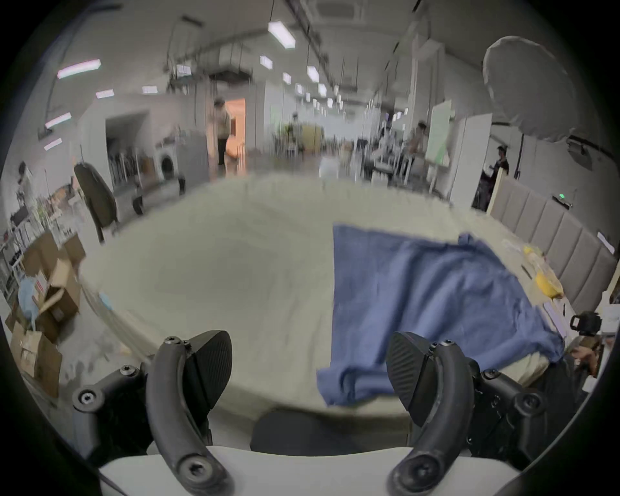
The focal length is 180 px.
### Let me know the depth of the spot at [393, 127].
around 311.8cm

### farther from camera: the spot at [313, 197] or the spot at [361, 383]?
the spot at [313, 197]

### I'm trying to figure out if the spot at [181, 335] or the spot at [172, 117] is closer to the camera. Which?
the spot at [181, 335]

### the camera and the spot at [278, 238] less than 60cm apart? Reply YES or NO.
YES

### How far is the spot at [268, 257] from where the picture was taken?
around 39.7cm

